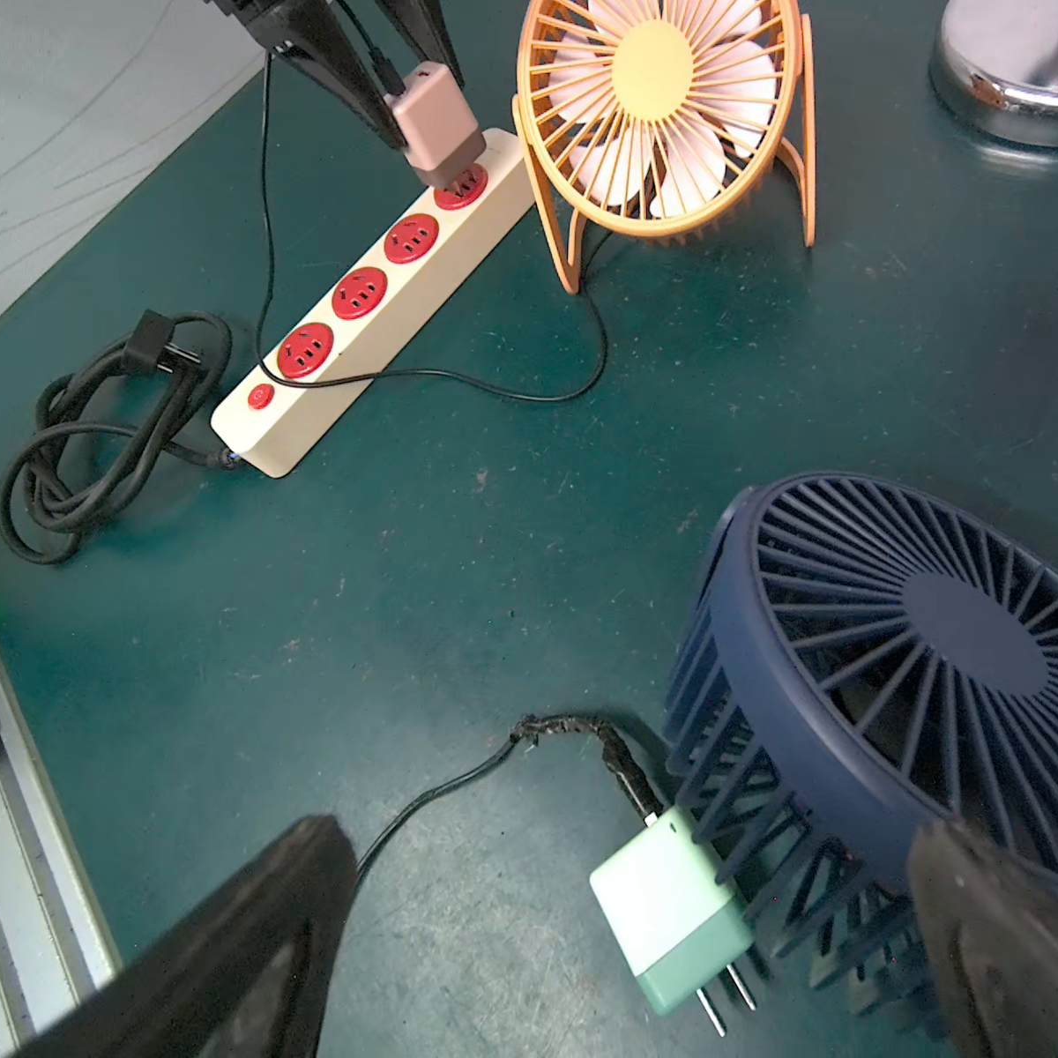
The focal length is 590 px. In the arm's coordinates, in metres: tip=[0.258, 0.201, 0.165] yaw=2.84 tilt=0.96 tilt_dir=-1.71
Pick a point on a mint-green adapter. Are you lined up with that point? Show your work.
Mint-green adapter: at (669, 915)
Spot straight below the gripper: (702, 852)
Error right in the image ~ -0.011 m
Error up in the image ~ -0.017 m
Image right, in the arm's axes = (cos(yaw), sin(yaw)) = (cos(2.84), sin(2.84)) = (-0.955, 0.297)
Image up, in the arm's axes = (-sin(yaw), cos(yaw)) = (-0.297, -0.955)
Move = error right * image right + error up * image up = -0.011 * (-0.955, 0.297) + (-0.017) * (-0.297, -0.955) = (0.016, 0.013) m
New position = tip + move = (0.258, 0.201) + (0.016, 0.013) = (0.274, 0.214) m
Distance to move = sqrt(0.016**2 + 0.013**2) = 0.021 m
Lined up (within 0.02 m)? 0.021 >= 0.02, so no
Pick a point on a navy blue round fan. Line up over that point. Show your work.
Navy blue round fan: at (972, 677)
Spot straight below the gripper: (702, 852)
Error right in the image ~ 0.075 m
Error up in the image ~ 0.037 m
Image right, in the arm's axes = (cos(yaw), sin(yaw)) = (cos(2.84), sin(2.84)) = (-0.955, 0.297)
Image up, in the arm's axes = (-sin(yaw), cos(yaw)) = (-0.297, -0.955)
Move = error right * image right + error up * image up = 0.075 * (-0.955, 0.297) + 0.037 * (-0.297, -0.955) = (-0.083, -0.013) m
New position = tip + move = (0.258, 0.201) + (-0.083, -0.013) = (0.175, 0.188) m
Distance to move = sqrt((-0.083)**2 + (-0.013)**2) = 0.084 m
Lined up to begin with (within 0.02 m)? 0.084 >= 0.02, so no
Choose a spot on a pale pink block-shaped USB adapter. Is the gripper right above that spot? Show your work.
Pale pink block-shaped USB adapter: at (436, 123)
Spot straight below the gripper: (702, 852)
Error right in the image ~ -0.119 m
Error up in the image ~ 0.328 m
Image right, in the arm's axes = (cos(yaw), sin(yaw)) = (cos(2.84), sin(2.84)) = (-0.955, 0.297)
Image up, in the arm's axes = (-sin(yaw), cos(yaw)) = (-0.297, -0.955)
Move = error right * image right + error up * image up = -0.119 * (-0.955, 0.297) + 0.328 * (-0.297, -0.955) = (0.016, -0.349) m
New position = tip + move = (0.258, 0.201) + (0.016, -0.349) = (0.274, -0.148) m
Distance to move = sqrt(0.016**2 + (-0.349)**2) = 0.349 m
Lined up (within 0.02 m)? 0.349 >= 0.02, so no
